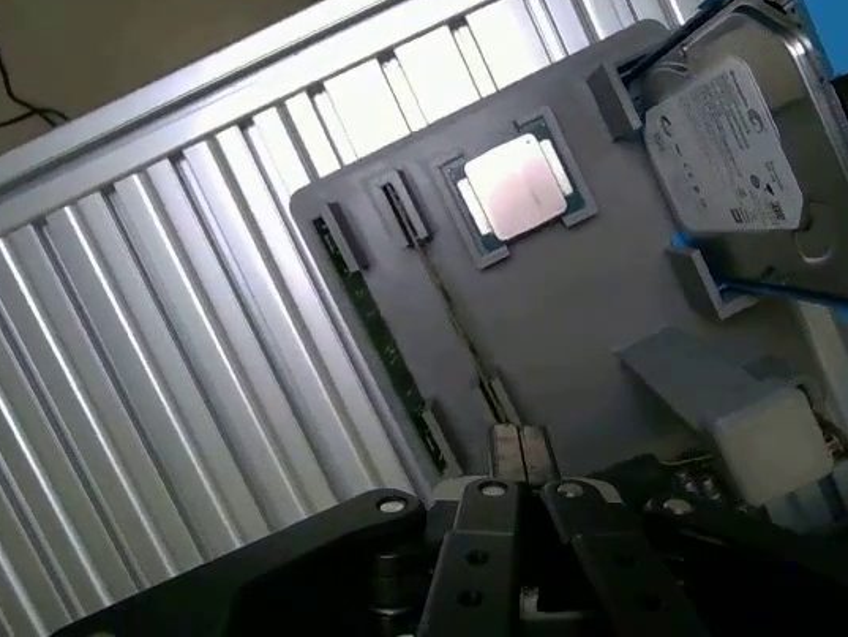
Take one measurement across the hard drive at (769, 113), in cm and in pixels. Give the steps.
Actual size ≈ 9.7 cm
Edges: (726, 8), (845, 298)
Size in the image = sqrt((845 - 726)^2 + (298 - 8)^2) = 313 px
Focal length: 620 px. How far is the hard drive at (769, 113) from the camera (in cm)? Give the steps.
Distance = focal length * actual size / size in the image = 620 * 9.7 / 313 = 19.2 cm
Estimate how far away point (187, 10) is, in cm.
114.5
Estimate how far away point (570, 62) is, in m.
0.306
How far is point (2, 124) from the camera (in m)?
1.164
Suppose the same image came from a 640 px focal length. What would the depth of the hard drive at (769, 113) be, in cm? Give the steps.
Distance = focal length * actual size / size in the image = 640 * 9.7 / 313 = 19.8 cm
